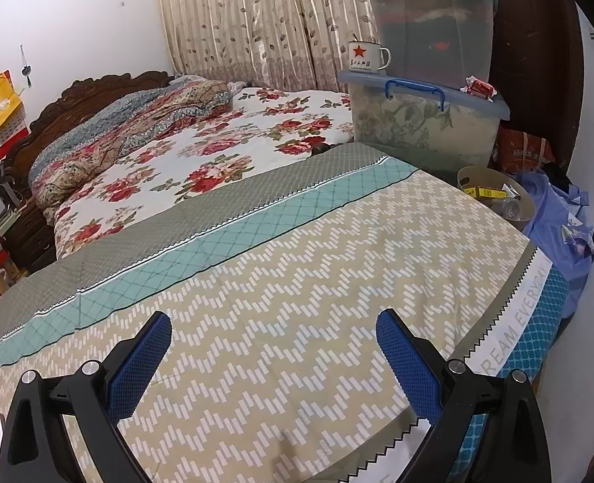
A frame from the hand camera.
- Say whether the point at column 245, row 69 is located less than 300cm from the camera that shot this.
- yes
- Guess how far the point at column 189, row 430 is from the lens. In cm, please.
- I'd estimate 17.1cm.
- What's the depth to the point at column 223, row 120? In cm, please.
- I'd estimate 121.7cm.
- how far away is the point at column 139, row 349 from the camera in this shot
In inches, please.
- 2.8in.
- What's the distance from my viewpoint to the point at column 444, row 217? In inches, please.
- Around 14.6in.
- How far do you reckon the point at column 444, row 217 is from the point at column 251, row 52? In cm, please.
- Roughly 163.8cm in a straight line.
